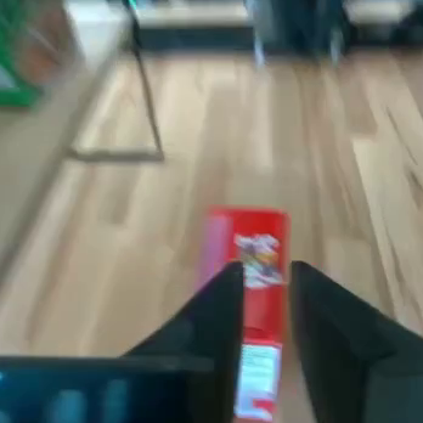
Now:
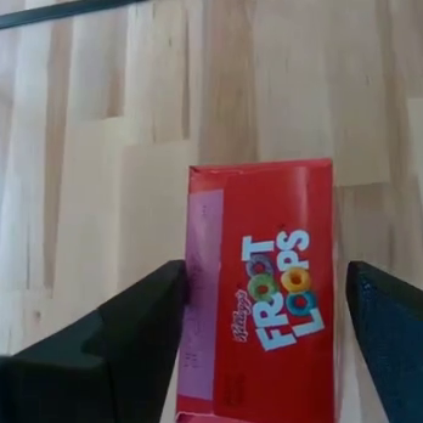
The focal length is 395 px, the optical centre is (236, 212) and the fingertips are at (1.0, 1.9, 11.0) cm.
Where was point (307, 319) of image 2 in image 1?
[270, 276]
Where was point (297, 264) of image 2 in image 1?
[266, 250]
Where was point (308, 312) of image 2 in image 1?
[271, 273]
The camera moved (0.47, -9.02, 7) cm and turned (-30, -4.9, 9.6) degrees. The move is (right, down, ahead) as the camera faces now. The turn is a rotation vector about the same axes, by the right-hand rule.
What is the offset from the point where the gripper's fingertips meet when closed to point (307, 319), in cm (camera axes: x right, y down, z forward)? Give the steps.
Match in image 1: (270, 276)
Lens distortion: small
Corrected for the turn = (270, 276) rotated by (30, 4.9, -9.6) degrees = (301, 52)
Shift in y = 52 − 319 = -267 px
Pixels from centre = 52 − 212 = -160 px
Depth = (focal length × move down − pixels from centre × move ahead) ÷ shift = (395 × (-9.02) − (-160) × 7) ÷ (-267) = (-3562.9 − (-1120)) ÷ (-267) = -2442.9 ÷ (-267) = 9.1 cm
Right of the camera = (x − centre x) × depth ÷ focal length = (307 − 236) × 9.1 ÷ 395 = 1.6 cm
Down from the camera = (y − centre y) × depth ÷ focal length = (319 − 212) × 9.1 ÷ 395 = 2.5 cm
From the fingertips = (right, down, depth) − fingertips = (1.6, 2.5, 9.1) − (1.0, 1.9, 11.0) = (0.6, 0.6, -1.9) cm
Between the fingers? yes
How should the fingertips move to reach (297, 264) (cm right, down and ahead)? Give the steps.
Match in image 1: (266, 250)
Lens distortion: small
Corrected for the turn = (266, 250) rotated by (30, 4.9, -9.6) degrees = (293, 22)
Shift in y = 22 − 264 = -242 px
Pixels from centre = 22 − 212 = -190 px
Depth = (focal length × move down − pixels from centre × move ahead) ÷ shift = (395 × (-9.02) − (-190) × 7) ÷ (-242) = (-3562.9 − (-1330)) ÷ (-242) = -2232.9 ÷ (-242) = 9.2 cm
Right of the camera = (x − centre x) × depth ÷ focal length = (297 − 236) × 9.2 ÷ 395 = 1.4 cm
Down from the camera = (y − centre y) × depth ÷ focal length = (264 − 212) × 9.2 ÷ 395 = 1.2 cm
From the fingertips = (right, down, depth) − fingertips = (1.4, 1.2, 9.2) − (1.0, 1.9, 11.0) = (0.4, -0.7, -1.8) cm
Between the fingers? maybe
